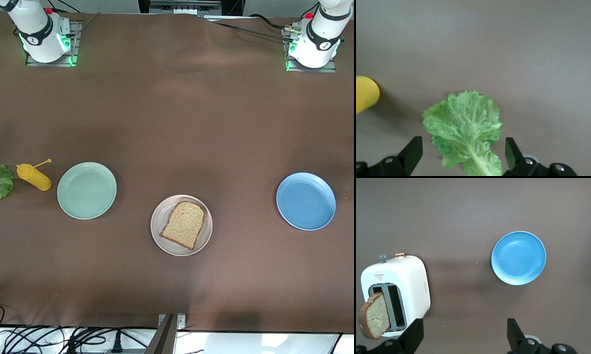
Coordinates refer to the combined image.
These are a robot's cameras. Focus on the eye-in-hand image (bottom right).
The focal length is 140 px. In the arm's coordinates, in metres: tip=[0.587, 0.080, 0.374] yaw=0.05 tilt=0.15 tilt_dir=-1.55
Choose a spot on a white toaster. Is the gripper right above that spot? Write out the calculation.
White toaster: at (407, 281)
Going straight down, the gripper lands at: (472, 259)
Gap right in the picture ≈ -0.177 m
Gap up in the picture ≈ -0.027 m
Picture right, in the arm's axes = (cos(yaw), sin(yaw)) = (cos(0.05), sin(0.05)) = (0.999, 0.050)
Picture up, in the arm's axes = (-sin(yaw), cos(yaw)) = (-0.050, 0.999)
Move = gap right × picture right + gap up × picture up = -0.177 × (0.999, 0.050) + (-0.027) × (-0.050, 0.999) = (-0.175, -0.036) m
Target = tip + move = (0.587, 0.080) + (-0.175, -0.036) = (0.412, 0.044) m
Distance to move = √((-0.175)² + (-0.036)²) = 0.179 m
Lined up (within 0.02 m)? 0.179 ≥ 0.02, so no
